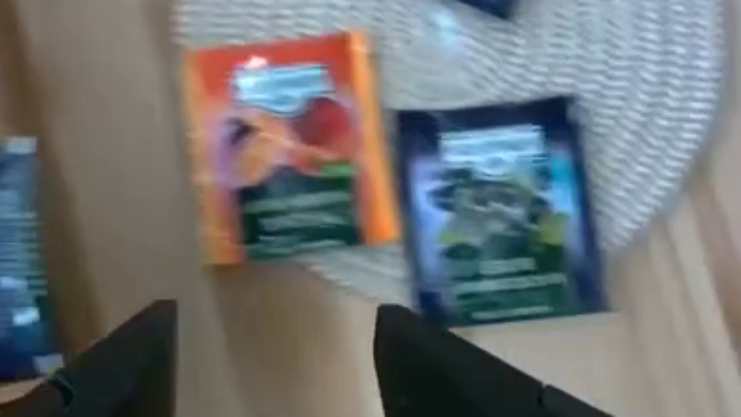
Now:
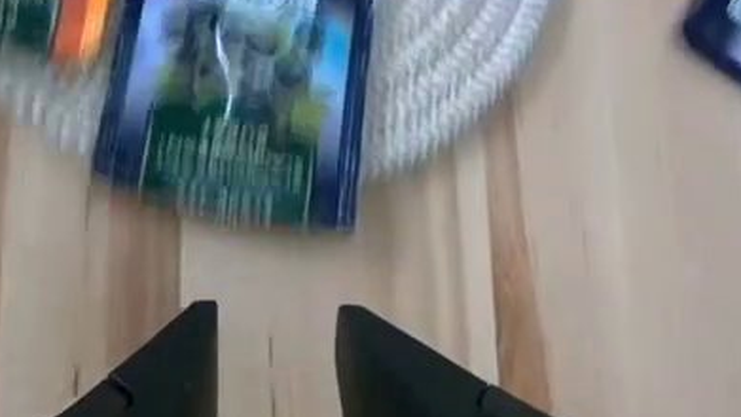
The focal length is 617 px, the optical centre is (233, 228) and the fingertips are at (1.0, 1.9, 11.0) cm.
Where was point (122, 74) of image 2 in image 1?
[414, 245]
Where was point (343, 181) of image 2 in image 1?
[594, 275]
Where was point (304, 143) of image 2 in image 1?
[557, 259]
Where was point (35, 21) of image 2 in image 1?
[344, 227]
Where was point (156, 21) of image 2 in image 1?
[424, 199]
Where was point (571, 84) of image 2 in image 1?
out of view
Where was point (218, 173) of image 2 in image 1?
[502, 300]
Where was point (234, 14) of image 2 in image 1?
[480, 178]
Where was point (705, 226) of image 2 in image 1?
out of view
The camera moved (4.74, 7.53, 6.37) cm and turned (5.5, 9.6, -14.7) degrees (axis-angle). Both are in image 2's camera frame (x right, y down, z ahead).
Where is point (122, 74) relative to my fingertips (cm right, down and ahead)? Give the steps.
In image 1: (414, 245)
Lens distortion: small
Without the rotation = (414, 245) rotated by (-5.5, -9.6, 14.7) degrees = (291, 334)
Shift in y = 334 - 74 = 260 px
Pixels from centre = 334 - 228 = 106 px
Depth = (focal length * move down - pixels from centre * move ahead) / shift = (617 * 7.53 - 106 * 6.37) / 260 = (4646.01 - 675.22) / 260 = 3970.79 / 260 = 15.3 cm
Right of the camera = (x - centre x) * depth / focal length = (122 - 233) * 15.3 / 617 = -2.8 cm
Down from the camera = (y - centre y) * depth / focal length = (74 - 228) * 15.3 / 617 = -3.8 cm
Offset = (right, down, depth) - fingertips = (-2.8, -3.8, 15.3) - (1.0, 1.9, 11.0) = (-3.8, -5.7, 4.3) cm
Is that point where the fingertips would close? no
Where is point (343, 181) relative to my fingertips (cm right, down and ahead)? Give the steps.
In image 1: (594, 275)
Lens distortion: small
Without the rotation = (594, 275) rotated by (-5.5, -9.6, 14.7) degrees = (444, 401)
Shift in y = 401 - 181 = 220 px
Pixels from centre = 401 - 228 = 173 px
Depth = (focal length * move down - pixels from centre * move ahead) / shift = (617 * 7.53 - 173 * 6.37) / 220 = (4646.01 - 1102.01) / 220 = 3544 / 220 = 16.1 cm
Right of the camera = (x - centre x) * depth / focal length = (343 - 233) * 16.1 / 617 = 2.9 cm
Down from the camera = (y - centre y) * depth / focal length = (181 - 228) * 16.1 / 617 = -1.2 cm
Offset = (right, down, depth) - fingertips = (2.9, -1.2, 16.1) - (1.0, 1.9, 11.0) = (1.9, -3.1, 5.1) cm
Is that point where the fingertips would close? no
